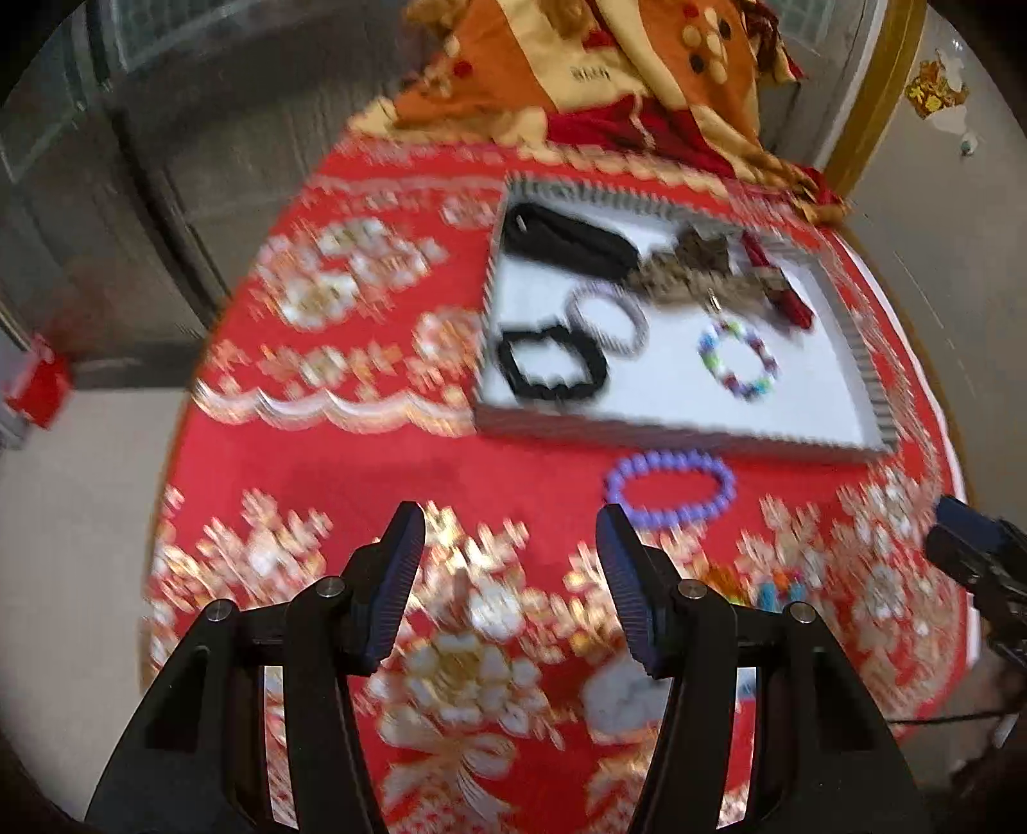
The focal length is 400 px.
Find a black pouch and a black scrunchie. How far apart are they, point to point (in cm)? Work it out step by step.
Black pouch: at (536, 233), depth ≈ 26.2 cm
Black scrunchie: at (576, 340), depth ≈ 24.1 cm
Gap in the image plane ≈ 8.8 cm
Depth gap = 26.2 - 24.1 = 2.1 cm
Distance = sqrt(gap in the image plane^2 + depth gap^2) = sqrt(8.8^2 + 2.1^2) = 9.0 cm
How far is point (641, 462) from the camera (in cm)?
21.1
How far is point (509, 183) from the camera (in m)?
0.292
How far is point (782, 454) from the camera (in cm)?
21.0
